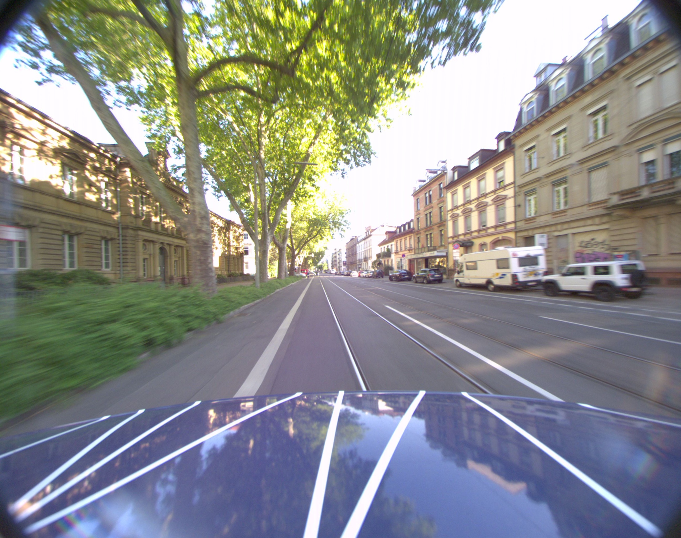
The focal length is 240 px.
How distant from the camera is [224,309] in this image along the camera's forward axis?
849cm

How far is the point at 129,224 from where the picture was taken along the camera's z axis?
18334 millimetres

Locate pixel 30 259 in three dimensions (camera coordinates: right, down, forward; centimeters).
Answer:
(-1657, -63, 1271)

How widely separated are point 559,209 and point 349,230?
106 feet

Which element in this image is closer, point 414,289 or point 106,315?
point 106,315

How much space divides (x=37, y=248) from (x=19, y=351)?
15939 mm

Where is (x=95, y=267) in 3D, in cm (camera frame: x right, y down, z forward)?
(-1664, -27, 1617)

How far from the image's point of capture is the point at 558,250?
58.8 feet

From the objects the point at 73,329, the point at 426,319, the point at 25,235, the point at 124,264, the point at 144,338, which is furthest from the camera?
the point at 124,264

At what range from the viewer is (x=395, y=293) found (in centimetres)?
1658

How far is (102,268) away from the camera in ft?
55.4

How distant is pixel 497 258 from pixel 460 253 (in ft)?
30.9

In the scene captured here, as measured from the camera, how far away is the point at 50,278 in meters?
11.6

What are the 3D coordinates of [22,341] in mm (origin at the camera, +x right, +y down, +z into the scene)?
(-4139, 902, 3104)

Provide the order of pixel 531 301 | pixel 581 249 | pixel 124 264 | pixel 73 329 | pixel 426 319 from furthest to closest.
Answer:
pixel 124 264 → pixel 581 249 → pixel 531 301 → pixel 426 319 → pixel 73 329

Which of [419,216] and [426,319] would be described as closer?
[426,319]

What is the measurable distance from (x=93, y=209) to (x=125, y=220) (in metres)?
2.17

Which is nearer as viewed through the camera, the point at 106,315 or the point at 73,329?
the point at 73,329

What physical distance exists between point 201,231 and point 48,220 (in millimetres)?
12495

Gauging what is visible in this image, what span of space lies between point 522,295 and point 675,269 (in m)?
6.60

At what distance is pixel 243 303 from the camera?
11.0 m

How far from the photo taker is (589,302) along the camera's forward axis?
11.1 m

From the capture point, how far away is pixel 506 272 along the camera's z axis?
14615 mm
